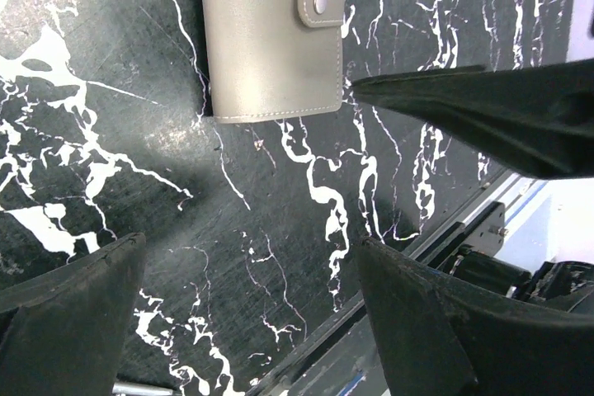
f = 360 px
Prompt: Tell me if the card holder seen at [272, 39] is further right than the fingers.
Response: yes

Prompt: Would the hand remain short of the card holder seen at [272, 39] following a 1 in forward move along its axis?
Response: yes

